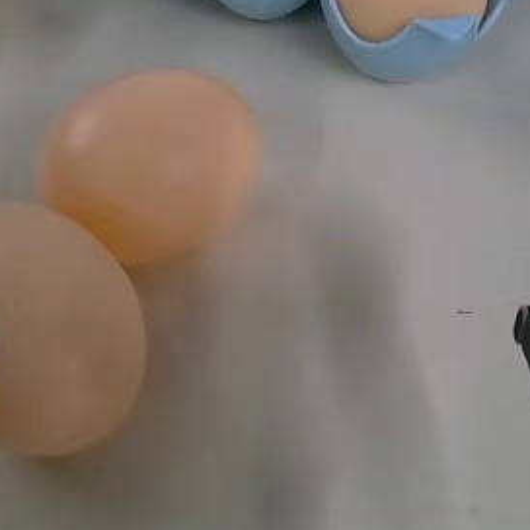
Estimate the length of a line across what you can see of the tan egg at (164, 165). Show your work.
True size ~ 4.2 cm
Edges: (81, 100), (233, 219)
Size in pixels = sqrt((233 - 81)**2 + (219 - 100)**2) = 193 px
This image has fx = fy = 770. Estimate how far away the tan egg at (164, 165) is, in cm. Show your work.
Depth = focal length * true size / size in pixels = 770 * 4.2 / 193 = 16.8 cm
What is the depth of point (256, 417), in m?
0.151
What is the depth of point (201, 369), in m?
0.158
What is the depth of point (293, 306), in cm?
16.9
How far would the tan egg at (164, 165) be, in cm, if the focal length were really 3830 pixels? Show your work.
Depth = focal length * true size / size in pixels = 3830 * 4.2 / 193 = 83.3 cm
